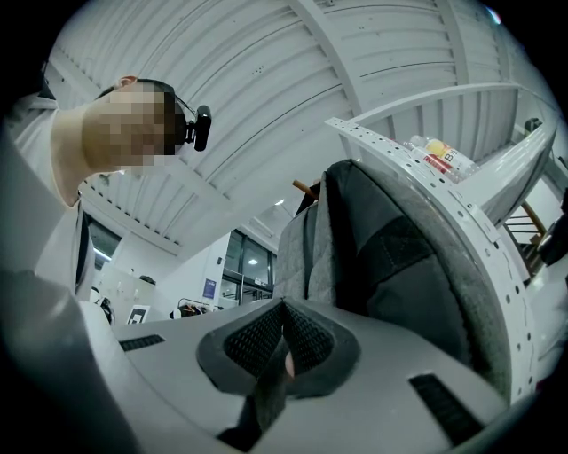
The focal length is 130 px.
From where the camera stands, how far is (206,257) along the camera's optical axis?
3.064 m

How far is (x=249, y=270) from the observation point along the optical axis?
437.3 centimetres

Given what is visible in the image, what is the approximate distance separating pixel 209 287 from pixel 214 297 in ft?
0.849

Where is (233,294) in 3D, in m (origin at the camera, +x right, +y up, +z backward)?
(-1.475, -1.958, -3.585)

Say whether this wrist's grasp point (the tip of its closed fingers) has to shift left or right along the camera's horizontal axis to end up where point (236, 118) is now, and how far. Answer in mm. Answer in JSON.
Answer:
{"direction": "left", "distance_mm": 457}

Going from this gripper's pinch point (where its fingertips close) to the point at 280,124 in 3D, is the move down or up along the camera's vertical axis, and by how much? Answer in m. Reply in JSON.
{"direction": "up", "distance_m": 1.092}

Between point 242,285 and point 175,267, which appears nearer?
point 175,267

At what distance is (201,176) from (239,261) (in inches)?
129.42

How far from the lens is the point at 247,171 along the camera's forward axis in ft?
4.944

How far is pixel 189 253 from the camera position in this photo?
2.290 meters

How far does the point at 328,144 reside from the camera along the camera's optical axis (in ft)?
4.350

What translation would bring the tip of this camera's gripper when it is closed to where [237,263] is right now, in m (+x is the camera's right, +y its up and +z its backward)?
(-1.495, -1.092, -4.017)

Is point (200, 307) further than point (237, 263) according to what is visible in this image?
No

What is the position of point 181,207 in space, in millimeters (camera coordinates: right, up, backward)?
(-1592, 331, -1781)

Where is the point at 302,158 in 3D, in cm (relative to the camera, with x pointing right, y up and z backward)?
(20.7, 80.5, -143.3)

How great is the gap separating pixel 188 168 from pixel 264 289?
4278mm

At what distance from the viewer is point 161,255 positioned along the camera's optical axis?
229.1 cm

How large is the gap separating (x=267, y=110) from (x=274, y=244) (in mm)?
4671

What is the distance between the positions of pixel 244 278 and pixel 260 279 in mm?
658

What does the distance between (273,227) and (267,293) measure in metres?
2.373

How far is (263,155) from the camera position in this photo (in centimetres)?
138.2

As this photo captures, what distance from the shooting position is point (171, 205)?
5.654 feet

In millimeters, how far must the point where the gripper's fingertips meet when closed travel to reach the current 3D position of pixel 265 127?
1509

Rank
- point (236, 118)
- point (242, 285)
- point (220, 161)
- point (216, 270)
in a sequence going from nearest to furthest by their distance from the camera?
point (236, 118), point (220, 161), point (216, 270), point (242, 285)

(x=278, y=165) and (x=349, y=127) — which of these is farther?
(x=278, y=165)

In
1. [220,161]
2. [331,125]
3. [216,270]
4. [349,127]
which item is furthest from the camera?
[216,270]

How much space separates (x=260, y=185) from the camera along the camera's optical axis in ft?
5.425
